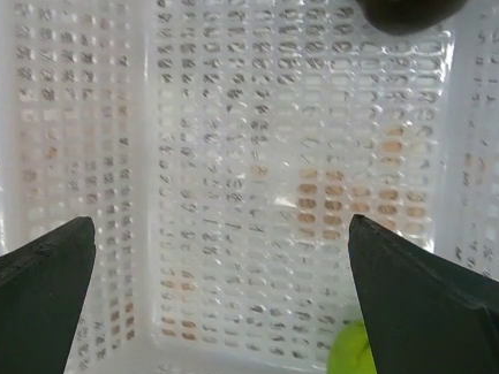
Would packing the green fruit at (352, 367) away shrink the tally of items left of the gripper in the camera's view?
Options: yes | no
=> no
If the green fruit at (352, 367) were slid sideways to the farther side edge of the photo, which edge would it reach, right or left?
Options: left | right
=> left
